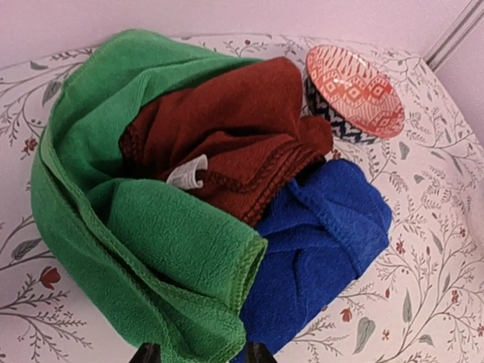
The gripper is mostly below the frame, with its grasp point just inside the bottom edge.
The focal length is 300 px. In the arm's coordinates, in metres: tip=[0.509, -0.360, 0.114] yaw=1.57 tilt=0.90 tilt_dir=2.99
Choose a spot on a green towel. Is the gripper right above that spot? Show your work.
Green towel: pixel (167, 265)
Going straight down, the gripper lands at: (186, 350)
Gap right in the image: about -0.011 m
Gap up in the image: about 0.038 m
Image right, in the arm's axes = (cos(yaw), sin(yaw)) = (cos(1.57), sin(1.57)) = (0.001, 1.000)
Image up, in the arm's axes = (-sin(yaw), cos(yaw)) = (-1.000, 0.001)
Move = gap right * image right + gap up * image up = -0.011 * (0.001, 1.000) + 0.038 * (-1.000, 0.001) = (-0.038, -0.011) m
Goal = tip + move = (0.509, -0.360) + (-0.038, -0.011) = (0.471, -0.371) m
Distance to move = sqrt((-0.038)^2 + (-0.011)^2) = 0.040 m
Lined up (within 0.02 m)? 0.040 >= 0.02, so no
